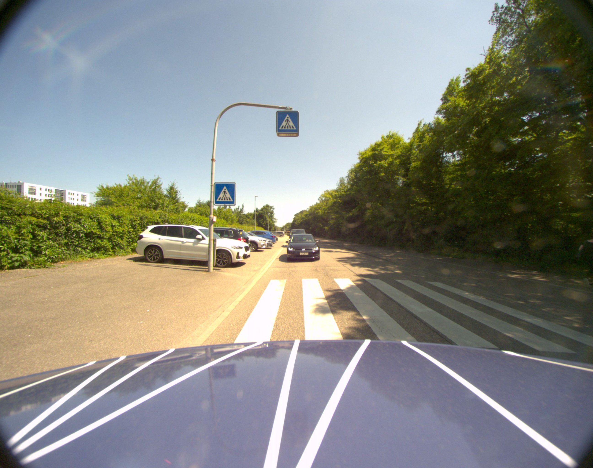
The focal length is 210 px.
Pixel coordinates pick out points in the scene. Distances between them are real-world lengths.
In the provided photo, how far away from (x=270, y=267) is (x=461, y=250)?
47.6 feet

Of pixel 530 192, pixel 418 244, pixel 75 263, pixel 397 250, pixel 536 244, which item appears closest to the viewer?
pixel 75 263

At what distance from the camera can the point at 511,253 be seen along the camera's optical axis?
416 inches

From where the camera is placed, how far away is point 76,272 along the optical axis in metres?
6.82

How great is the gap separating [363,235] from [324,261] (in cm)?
2264

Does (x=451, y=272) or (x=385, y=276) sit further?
(x=451, y=272)

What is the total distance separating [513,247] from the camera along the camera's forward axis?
414 inches

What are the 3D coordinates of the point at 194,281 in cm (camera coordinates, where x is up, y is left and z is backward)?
(-144, 327, -658)

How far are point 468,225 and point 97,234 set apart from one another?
19890 millimetres

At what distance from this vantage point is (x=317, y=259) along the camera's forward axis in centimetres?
1146

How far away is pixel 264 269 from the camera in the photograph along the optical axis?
9.41 meters

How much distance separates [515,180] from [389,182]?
11929mm

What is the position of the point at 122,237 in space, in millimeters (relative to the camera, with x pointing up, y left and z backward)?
(-61, 8156, -9707)

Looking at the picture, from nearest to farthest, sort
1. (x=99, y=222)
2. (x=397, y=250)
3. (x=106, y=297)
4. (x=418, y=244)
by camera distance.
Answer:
1. (x=106, y=297)
2. (x=99, y=222)
3. (x=418, y=244)
4. (x=397, y=250)

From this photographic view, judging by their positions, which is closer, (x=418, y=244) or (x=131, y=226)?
(x=131, y=226)

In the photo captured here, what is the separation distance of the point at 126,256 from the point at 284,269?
769cm

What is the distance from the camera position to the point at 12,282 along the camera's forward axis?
5.43m

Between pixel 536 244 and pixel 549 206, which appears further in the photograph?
pixel 536 244

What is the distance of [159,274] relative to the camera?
7.25 m

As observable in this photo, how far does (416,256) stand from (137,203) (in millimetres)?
20130

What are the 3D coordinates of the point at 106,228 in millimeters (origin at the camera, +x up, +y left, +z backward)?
(343, 8098, -8843)

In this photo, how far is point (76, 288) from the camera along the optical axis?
5.23m

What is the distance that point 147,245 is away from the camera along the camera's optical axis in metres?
8.48
